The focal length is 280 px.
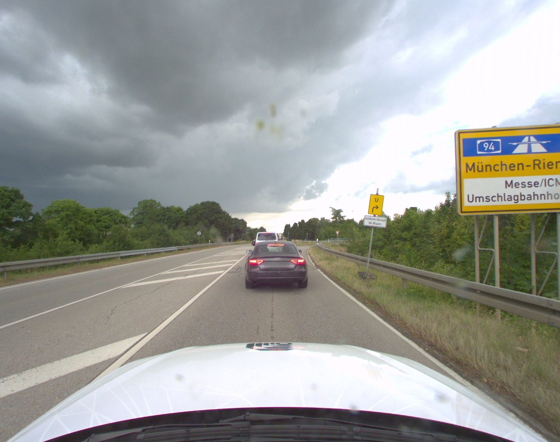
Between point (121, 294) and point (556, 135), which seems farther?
point (121, 294)

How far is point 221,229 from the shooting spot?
7476cm

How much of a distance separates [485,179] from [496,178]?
0.19 m

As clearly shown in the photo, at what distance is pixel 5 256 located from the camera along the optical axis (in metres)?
12.9

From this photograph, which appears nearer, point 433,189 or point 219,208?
point 433,189

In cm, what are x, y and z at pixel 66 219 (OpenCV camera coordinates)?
(-3469, -22, 4404)

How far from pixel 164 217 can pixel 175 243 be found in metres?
37.0

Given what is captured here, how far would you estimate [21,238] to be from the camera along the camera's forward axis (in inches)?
1523

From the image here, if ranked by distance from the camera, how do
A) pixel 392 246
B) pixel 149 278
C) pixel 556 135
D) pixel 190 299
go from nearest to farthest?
pixel 556 135
pixel 190 299
pixel 149 278
pixel 392 246

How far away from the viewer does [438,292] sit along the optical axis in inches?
247

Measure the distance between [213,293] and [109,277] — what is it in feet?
20.1

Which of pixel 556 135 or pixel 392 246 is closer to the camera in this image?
pixel 556 135

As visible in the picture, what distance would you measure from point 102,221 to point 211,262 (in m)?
49.4

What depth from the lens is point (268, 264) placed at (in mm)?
7490

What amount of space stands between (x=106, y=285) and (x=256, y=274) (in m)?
5.33

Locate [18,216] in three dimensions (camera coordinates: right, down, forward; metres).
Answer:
(-32.07, -0.53, 33.05)

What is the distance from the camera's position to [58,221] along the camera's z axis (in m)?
42.8

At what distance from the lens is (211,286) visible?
859cm

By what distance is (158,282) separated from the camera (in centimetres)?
948

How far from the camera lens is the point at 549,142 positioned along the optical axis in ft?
17.3

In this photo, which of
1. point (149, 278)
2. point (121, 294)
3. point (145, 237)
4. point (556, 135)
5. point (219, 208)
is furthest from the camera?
point (219, 208)

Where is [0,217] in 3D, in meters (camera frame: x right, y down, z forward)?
(-32.84, -0.32, 31.46)

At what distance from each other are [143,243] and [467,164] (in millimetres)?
26179
